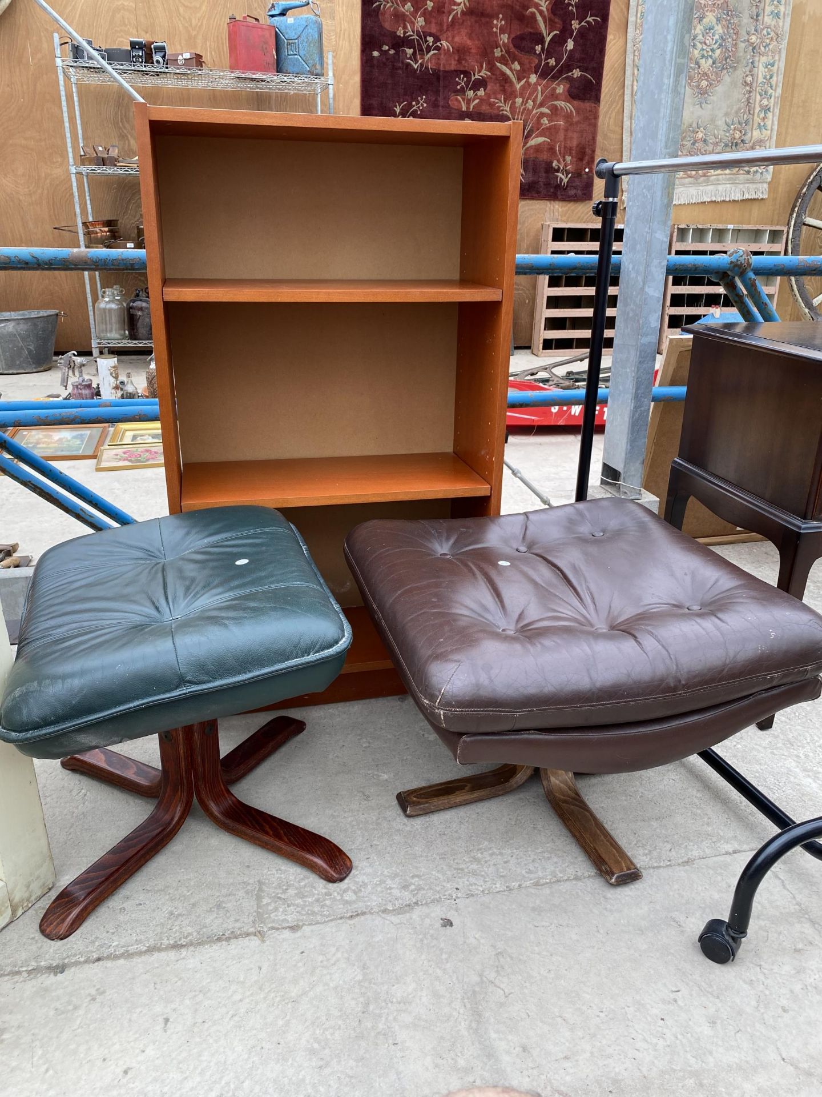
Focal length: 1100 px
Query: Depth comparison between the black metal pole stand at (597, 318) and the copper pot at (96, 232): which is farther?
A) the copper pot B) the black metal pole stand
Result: A)
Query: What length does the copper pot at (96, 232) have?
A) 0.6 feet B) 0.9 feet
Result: B)
